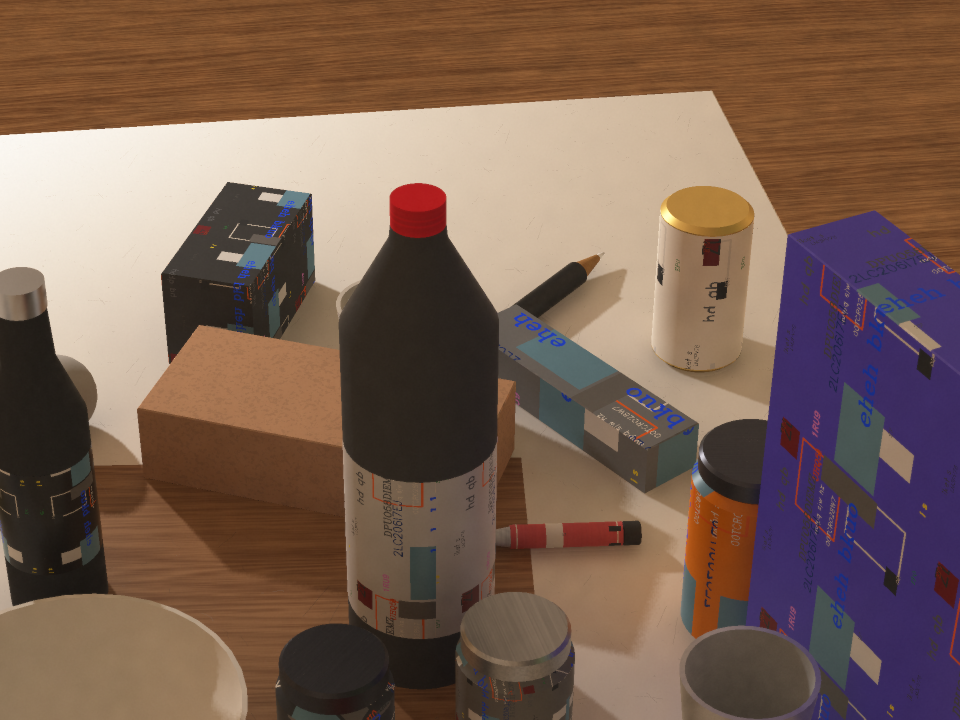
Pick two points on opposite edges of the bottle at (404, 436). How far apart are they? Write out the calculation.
True span ≈ 8.6 cm
Edge pixels: (342, 436), (496, 436)
Span in the image = 496 - 342 = 154 px
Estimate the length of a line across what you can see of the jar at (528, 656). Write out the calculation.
True span ≈ 6.5 cm
Edge pixels: (456, 656), (574, 656)
Span in the image = 574 - 456 = 118 px
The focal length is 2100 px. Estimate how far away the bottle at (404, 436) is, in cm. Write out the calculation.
Distance = focal length · true span / span in the image = 2100 · 8.6 / 154 = 117.3 cm
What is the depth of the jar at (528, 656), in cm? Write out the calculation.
Distance = focal length · true span / span in the image = 2100 · 6.5 / 118 = 115.7 cm
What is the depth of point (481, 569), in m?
1.220
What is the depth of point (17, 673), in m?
1.229
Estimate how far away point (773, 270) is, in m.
1.639
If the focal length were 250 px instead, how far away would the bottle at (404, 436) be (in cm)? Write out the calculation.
Distance = focal length · true span / span in the image = 250 · 8.6 / 154 = 14.0 cm
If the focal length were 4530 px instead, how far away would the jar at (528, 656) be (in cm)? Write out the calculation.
Distance = focal length · true span / span in the image = 4530 · 6.5 / 118 = 249.5 cm
